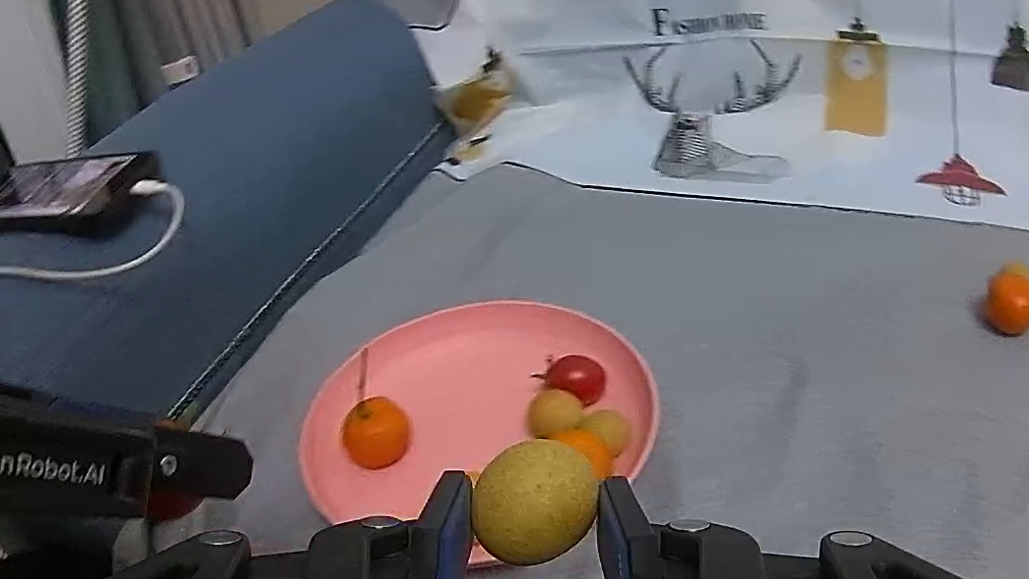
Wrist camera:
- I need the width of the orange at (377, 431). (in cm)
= 4.0
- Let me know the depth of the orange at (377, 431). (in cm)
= 39.5
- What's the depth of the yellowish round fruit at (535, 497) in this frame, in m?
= 0.129
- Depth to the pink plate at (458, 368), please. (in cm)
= 45.6
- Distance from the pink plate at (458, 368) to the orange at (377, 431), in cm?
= 7.9
